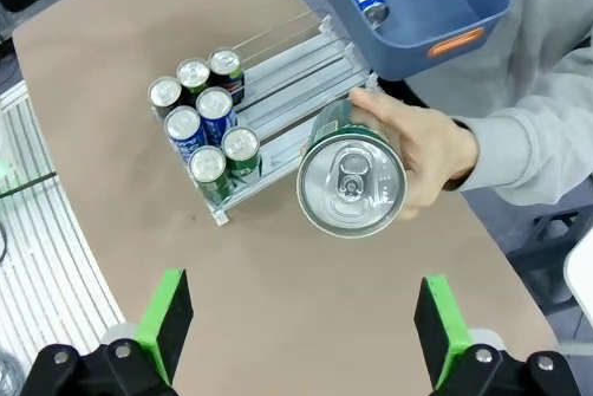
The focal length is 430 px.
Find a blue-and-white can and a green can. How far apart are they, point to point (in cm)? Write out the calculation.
Blue-and-white can: pixel (215, 105), depth ≈ 59.9 cm
Green can: pixel (207, 160), depth ≈ 57.0 cm
Difference across the image ≈ 7.8 cm
Depth difference = 59.9 − 57.0 = 2.9 cm
Straight-line distance = √(difference across the image² + depth difference²) = √(7.8² + 2.9²) = 8.3 cm
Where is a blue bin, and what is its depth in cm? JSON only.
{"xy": [445, 0], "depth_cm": 56.2}
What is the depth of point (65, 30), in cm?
81.3
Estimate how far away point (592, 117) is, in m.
0.391
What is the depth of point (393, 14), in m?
0.562
